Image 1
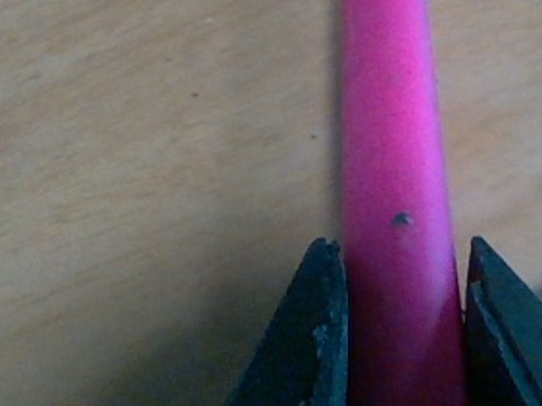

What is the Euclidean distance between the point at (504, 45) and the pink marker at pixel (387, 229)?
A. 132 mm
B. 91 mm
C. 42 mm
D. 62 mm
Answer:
D.
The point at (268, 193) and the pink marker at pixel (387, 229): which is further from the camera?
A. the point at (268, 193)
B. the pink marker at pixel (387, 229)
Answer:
A.
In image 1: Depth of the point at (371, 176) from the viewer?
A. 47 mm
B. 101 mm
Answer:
B.
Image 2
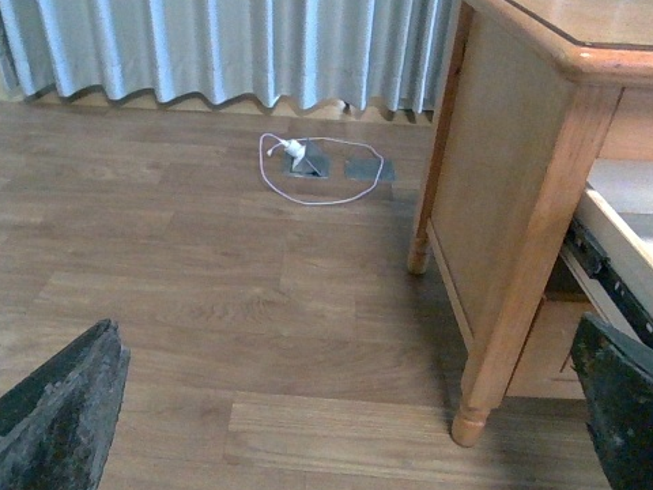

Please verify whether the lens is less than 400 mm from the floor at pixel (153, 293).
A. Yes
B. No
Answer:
B.
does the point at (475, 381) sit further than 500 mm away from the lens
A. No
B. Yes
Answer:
B.
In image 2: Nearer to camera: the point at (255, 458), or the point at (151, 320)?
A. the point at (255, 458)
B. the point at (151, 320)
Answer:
A.
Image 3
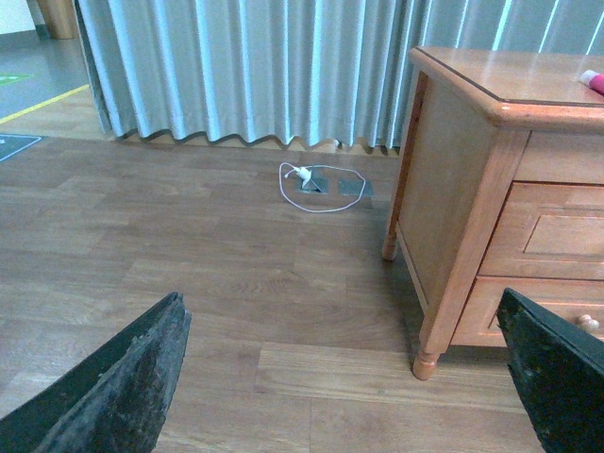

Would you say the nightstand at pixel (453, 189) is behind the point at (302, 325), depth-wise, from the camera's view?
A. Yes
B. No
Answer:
B.
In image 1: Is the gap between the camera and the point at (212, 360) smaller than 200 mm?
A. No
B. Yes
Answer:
B.
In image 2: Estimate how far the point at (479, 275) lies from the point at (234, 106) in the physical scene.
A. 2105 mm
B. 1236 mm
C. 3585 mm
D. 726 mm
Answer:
B.
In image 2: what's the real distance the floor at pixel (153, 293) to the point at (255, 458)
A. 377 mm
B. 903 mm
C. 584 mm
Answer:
A.
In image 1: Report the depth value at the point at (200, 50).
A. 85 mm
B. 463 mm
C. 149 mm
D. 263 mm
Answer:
C.
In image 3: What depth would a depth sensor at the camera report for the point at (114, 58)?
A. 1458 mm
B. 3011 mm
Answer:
A.
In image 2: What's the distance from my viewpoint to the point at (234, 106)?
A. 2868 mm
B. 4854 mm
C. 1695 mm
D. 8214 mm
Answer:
C.
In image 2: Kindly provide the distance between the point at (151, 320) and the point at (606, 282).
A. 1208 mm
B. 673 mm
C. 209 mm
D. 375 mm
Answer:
B.
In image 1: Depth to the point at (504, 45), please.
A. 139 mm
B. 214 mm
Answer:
A.
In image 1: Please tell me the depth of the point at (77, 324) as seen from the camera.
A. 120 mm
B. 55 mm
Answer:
A.
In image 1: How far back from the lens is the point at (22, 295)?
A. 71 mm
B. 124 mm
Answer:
B.
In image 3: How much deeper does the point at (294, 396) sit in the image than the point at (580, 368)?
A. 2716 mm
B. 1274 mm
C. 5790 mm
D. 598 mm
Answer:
D.
